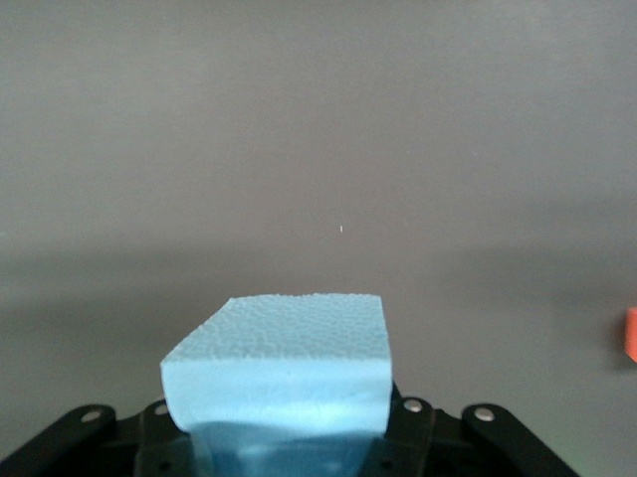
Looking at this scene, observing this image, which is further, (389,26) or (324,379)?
(389,26)

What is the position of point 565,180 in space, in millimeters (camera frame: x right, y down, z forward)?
(265, -65, 414)

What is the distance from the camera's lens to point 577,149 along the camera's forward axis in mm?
404

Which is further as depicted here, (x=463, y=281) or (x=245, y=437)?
(x=463, y=281)

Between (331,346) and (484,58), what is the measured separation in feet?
1.28

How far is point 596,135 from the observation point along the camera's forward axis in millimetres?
399

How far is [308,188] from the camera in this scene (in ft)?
1.43

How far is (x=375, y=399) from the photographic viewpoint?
0.308ft

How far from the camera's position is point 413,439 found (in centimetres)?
9.9

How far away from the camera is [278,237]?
17.95 inches

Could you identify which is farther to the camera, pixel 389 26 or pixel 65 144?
pixel 65 144

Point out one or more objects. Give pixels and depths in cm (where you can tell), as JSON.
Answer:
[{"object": "orange block", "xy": [631, 336]}, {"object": "blue block", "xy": [280, 366], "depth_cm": 9.2}]

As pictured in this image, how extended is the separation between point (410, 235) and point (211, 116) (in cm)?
25.9

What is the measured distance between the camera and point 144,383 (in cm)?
52.9

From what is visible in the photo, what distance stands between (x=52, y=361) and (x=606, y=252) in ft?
2.37

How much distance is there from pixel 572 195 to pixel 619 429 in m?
0.33

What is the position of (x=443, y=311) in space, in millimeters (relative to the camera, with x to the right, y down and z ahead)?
(149, 87, 468)

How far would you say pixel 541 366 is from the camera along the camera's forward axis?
47.9 centimetres
